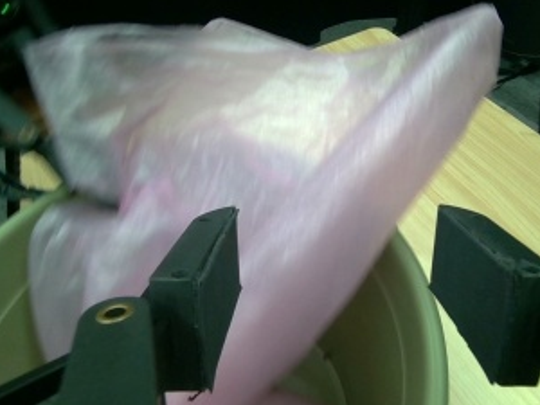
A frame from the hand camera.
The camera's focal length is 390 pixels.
Query: How distant is point (x=137, y=263) from point (x=512, y=297), in centimetres?
Result: approx. 17 cm
Query: Checking: how far is point (x=54, y=56) from my camera right now, in centimetres?
Result: approx. 19 cm
Query: How far does point (x=339, y=22) lie from the point of view of this shot, in centimetres?
Result: approx. 166 cm
